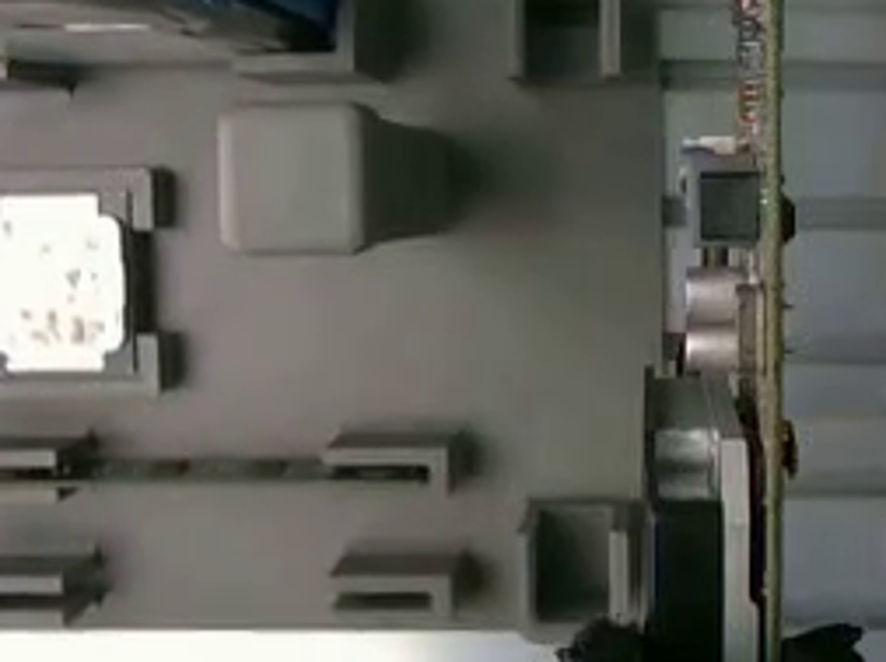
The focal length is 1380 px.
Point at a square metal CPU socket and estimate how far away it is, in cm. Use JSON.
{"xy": [57, 239], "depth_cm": 39.2}
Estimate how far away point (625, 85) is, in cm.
40.2
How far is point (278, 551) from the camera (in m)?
0.414
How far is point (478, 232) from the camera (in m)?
0.406
